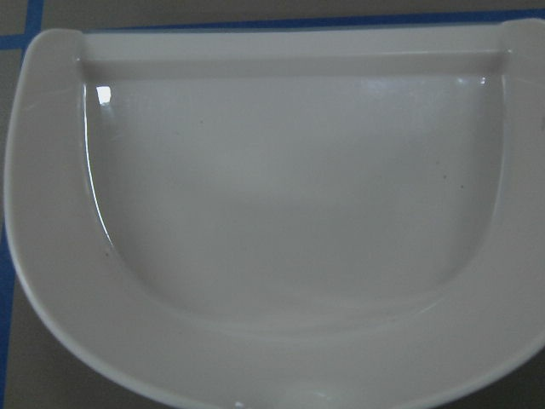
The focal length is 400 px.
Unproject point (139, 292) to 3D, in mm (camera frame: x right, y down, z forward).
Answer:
(-67, 43, 198)

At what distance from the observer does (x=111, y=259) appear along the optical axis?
0.669 feet

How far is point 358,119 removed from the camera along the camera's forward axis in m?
0.21

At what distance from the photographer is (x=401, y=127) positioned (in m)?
0.21

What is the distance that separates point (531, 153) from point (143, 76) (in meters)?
0.21

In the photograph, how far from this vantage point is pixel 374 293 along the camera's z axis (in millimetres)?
197

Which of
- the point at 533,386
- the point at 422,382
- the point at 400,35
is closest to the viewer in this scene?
the point at 422,382

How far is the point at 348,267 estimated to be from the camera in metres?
0.20

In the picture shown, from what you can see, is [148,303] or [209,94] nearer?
[148,303]

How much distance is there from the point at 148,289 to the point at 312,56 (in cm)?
15.2

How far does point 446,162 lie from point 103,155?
185 millimetres

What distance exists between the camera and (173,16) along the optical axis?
23.8 centimetres

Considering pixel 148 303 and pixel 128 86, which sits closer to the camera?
pixel 148 303

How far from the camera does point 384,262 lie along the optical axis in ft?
0.66

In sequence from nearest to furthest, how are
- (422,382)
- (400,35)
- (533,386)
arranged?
(422,382) → (533,386) → (400,35)

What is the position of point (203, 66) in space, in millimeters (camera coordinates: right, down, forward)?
(-39, -79, 221)

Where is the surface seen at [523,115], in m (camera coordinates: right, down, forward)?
(0.132, -0.048, 0.209)

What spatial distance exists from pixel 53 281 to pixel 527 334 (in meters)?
0.20

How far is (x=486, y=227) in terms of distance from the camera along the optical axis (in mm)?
203

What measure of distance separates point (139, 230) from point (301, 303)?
9.3cm

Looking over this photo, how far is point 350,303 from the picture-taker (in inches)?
7.67

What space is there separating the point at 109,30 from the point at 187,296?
6.54 inches
